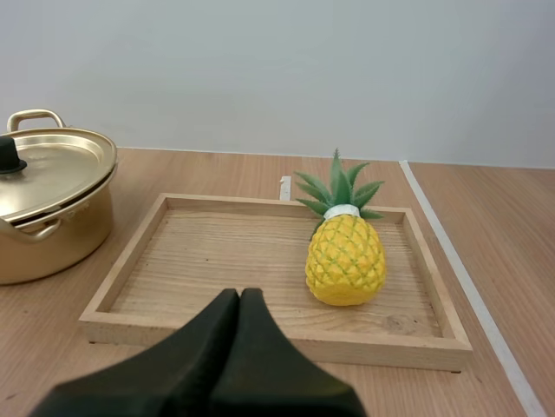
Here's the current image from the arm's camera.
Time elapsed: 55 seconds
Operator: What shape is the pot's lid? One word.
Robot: Round
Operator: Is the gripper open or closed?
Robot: The gripper looks closed.
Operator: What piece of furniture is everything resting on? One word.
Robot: Table
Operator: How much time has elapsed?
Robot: 55 seconds
Operator: Give me the range from the camera to the wooden tray @ (x=209, y=261). In millimeters, please. Return JSON.
Robot: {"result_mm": 297}
